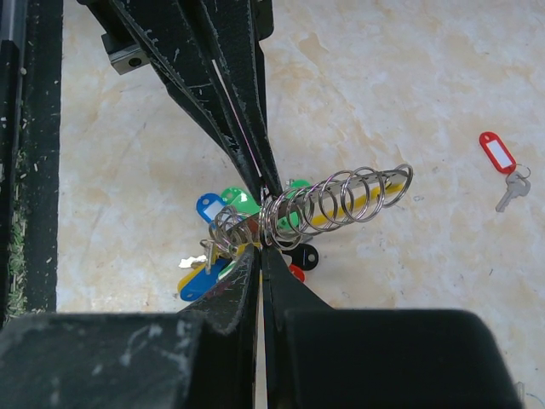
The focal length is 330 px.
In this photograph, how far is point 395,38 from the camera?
0.37 m

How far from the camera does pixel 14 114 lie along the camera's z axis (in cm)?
29.2

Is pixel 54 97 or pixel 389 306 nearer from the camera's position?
pixel 389 306

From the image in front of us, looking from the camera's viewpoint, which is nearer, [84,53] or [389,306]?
[389,306]

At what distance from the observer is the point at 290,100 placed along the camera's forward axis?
32.5cm

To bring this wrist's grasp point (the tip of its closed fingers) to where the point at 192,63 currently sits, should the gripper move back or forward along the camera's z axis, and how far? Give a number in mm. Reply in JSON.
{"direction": "back", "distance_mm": 37}

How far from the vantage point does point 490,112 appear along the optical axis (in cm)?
35.5

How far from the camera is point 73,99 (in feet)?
0.96

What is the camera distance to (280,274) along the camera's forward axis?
105 mm

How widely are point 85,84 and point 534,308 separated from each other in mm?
450

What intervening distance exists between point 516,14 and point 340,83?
271mm

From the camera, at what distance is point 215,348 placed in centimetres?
3.9

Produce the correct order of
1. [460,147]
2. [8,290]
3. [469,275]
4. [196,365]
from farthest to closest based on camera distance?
1. [460,147]
2. [469,275]
3. [8,290]
4. [196,365]

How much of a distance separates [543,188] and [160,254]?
1.231ft

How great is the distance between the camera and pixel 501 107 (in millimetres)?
360

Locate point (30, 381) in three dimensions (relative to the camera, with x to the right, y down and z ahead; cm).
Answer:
(-2.2, 1.6, 3.0)

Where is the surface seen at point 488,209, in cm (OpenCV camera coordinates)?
(20.8, 0.2, 31.8)

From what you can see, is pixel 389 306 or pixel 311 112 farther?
pixel 311 112

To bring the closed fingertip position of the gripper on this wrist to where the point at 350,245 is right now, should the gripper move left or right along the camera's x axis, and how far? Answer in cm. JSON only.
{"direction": "right", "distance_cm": 7.1}

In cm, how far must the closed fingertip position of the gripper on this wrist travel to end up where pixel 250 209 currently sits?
13.0

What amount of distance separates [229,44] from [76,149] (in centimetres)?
22.6

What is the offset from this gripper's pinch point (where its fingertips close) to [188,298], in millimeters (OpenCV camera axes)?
(-56, 45, 90)

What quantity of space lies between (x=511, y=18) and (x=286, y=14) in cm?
28.5

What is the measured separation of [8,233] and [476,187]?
1.363ft

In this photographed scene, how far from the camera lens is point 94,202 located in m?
0.27

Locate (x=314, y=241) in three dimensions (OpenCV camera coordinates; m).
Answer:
(0.036, 0.029, 0.284)

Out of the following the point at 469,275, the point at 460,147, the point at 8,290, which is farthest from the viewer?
the point at 460,147
